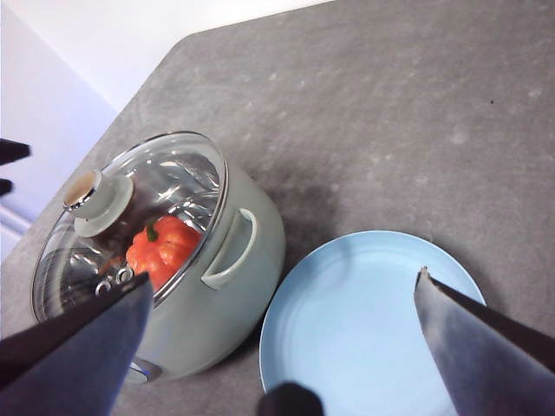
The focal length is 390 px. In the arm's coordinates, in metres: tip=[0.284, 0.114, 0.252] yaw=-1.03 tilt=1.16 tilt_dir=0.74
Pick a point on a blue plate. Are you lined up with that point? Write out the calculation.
Blue plate: at (342, 334)
Where the gripper would land if lowered vertically: below the image
Gap right in the image ≈ -0.046 m
Gap up in the image ≈ 0.092 m
Image right, in the arm's axes = (cos(yaw), sin(yaw)) = (cos(-1.03), sin(-1.03)) = (0.515, -0.857)
Image up, in the arm's axes = (-sin(yaw), cos(yaw)) = (0.857, 0.515)
Move = gap right × image right + gap up × image up = -0.046 × (0.515, -0.857) + 0.092 × (0.857, 0.515) = (0.055, 0.087) m
Target = tip + move = (0.284, 0.114) + (0.055, 0.087) = (0.339, 0.201) m
Distance to move = √(0.055² + 0.087²) = 0.103 m
Lined up (within 0.02 m)? 0.103 ≥ 0.02, so no
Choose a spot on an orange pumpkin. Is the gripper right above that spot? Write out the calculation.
Orange pumpkin: at (160, 249)
Where the gripper would land if lowered vertically: below the image
Gap right in the image ≈ -0.200 m
Gap up in the image ≈ 0.169 m
Image right, in the arm's axes = (cos(yaw), sin(yaw)) = (cos(-1.03), sin(-1.03)) = (0.515, -0.857)
Image up, in the arm's axes = (-sin(yaw), cos(yaw)) = (0.857, 0.515)
Move = gap right × image right + gap up × image up = -0.200 × (0.515, -0.857) + 0.169 × (0.857, 0.515) = (0.042, 0.258) m
Target = tip + move = (0.284, 0.114) + (0.042, 0.258) = (0.326, 0.372) m
Distance to move = √(0.042² + 0.258²) = 0.261 m
Lined up (within 0.02 m)? 0.261 ≥ 0.02, so no
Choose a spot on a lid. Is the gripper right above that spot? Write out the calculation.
Lid: at (168, 179)
Where the gripper would land if lowered vertically: below the image
Gap right in the image ≈ -0.213 m
Gap up in the image ≈ 0.273 m
Image right, in the arm's axes = (cos(yaw), sin(yaw)) = (cos(-1.03), sin(-1.03)) = (0.515, -0.857)
Image up, in the arm's axes = (-sin(yaw), cos(yaw)) = (0.857, 0.515)
Move = gap right × image right + gap up × image up = -0.213 × (0.515, -0.857) + 0.273 × (0.857, 0.515) = (0.124, 0.323) m
Target = tip + move = (0.284, 0.114) + (0.124, 0.323) = (0.408, 0.437) m
Distance to move = √(0.124² + 0.323²) = 0.346 m
Lined up (within 0.02 m)? 0.346 ≥ 0.02, so no
